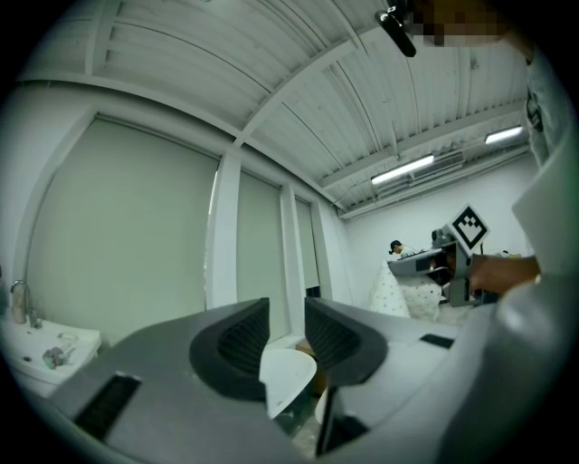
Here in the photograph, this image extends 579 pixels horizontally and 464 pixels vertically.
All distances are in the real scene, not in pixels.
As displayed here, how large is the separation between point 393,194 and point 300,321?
10.255 feet

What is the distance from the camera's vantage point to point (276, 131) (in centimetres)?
150.1

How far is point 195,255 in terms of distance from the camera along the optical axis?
1.003 metres

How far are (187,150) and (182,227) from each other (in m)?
0.845

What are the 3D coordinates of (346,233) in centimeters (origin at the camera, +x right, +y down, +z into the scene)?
(150.1, 3.8, 345.5)

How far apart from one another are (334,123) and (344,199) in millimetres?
2067

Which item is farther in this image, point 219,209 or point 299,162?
point 299,162

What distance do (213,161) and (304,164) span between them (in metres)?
1.394

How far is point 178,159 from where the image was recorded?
102.4 centimetres

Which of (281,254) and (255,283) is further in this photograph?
(281,254)

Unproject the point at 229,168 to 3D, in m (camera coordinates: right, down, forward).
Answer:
(-0.640, -0.683, 1.318)

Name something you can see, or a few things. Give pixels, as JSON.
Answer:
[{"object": "mat", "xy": [394, 293]}]

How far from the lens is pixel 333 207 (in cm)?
326.3

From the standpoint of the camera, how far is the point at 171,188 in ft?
3.095

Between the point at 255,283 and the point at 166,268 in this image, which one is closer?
the point at 166,268

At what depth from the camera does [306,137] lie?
5.328 ft

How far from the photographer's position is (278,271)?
1640 mm

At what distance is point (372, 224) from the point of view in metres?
3.159
